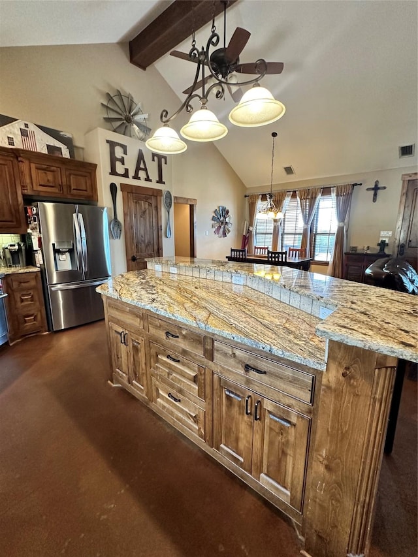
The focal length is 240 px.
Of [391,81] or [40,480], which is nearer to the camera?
[40,480]

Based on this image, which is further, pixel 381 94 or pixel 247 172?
pixel 247 172

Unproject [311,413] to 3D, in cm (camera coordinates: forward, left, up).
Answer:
(94, -41, -54)

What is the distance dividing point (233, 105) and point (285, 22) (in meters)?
1.62

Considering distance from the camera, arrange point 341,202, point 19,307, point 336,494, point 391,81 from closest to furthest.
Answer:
point 336,494
point 19,307
point 391,81
point 341,202

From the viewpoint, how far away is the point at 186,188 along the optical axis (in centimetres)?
543

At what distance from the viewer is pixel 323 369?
849 millimetres

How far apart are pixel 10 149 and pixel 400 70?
5.42 meters

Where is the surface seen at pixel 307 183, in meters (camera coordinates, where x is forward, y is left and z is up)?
(6.04, -2.51, 2.42)

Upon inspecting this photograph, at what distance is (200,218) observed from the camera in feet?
19.3

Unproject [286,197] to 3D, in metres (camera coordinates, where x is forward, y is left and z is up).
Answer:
(6.35, -2.08, 2.18)

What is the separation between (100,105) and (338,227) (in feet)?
17.7

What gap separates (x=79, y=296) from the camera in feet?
11.2

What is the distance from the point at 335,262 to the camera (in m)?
5.69

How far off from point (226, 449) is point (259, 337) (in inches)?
29.8

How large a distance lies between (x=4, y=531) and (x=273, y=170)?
6.93 metres

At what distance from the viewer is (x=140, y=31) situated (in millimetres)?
3660

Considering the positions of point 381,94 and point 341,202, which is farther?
point 341,202

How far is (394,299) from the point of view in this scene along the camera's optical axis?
43.8 inches

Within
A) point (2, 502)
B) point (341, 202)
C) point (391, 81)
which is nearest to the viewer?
point (2, 502)

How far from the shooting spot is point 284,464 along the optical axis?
3.52 feet

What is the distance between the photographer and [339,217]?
5586 mm

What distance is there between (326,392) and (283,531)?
0.82m
